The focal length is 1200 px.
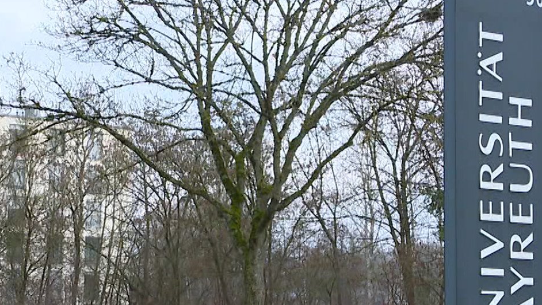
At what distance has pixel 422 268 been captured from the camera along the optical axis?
134 ft

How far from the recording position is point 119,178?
91.9ft

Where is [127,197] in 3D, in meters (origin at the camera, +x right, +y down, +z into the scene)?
(-6.08, 1.89, 50.96)

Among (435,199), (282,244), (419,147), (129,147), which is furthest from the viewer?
(282,244)

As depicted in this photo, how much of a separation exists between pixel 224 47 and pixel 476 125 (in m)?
12.2

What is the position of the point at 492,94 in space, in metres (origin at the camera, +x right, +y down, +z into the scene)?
(1.69, -0.44, 9.17)

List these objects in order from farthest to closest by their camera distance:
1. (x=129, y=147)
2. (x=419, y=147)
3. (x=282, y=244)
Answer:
(x=282, y=244) → (x=419, y=147) → (x=129, y=147)

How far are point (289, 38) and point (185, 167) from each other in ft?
13.0

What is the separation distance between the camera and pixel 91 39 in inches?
818

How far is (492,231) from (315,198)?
3466cm

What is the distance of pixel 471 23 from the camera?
9.14 meters

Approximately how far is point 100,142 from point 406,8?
2544cm

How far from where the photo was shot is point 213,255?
45762 millimetres

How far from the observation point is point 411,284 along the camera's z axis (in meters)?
40.5

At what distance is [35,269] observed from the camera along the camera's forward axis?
1954 inches

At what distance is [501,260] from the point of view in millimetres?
9049

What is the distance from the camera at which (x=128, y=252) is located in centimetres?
4899

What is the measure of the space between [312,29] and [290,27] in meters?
0.37

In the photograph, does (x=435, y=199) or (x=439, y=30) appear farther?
(x=435, y=199)

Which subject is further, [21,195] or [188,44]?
[21,195]

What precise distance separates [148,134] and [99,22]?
30.6ft

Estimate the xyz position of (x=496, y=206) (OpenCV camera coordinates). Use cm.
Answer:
(171, 41, 908)

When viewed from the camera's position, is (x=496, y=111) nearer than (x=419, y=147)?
Yes
